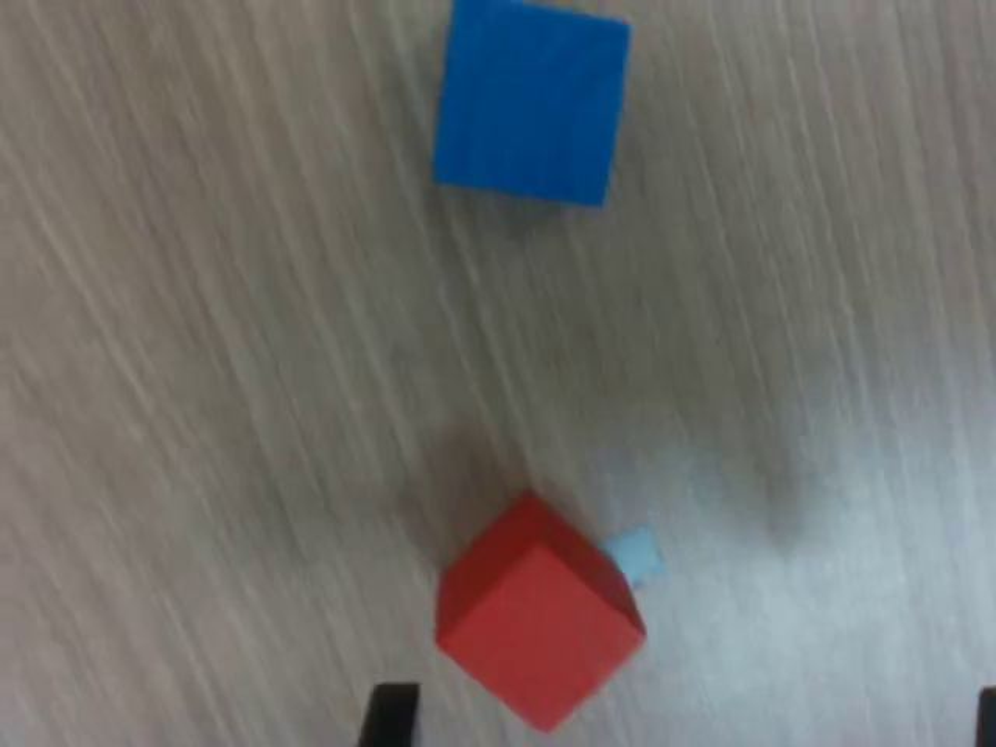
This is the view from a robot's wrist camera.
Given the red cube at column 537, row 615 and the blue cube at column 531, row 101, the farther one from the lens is the red cube.
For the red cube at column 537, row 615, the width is 33 mm.
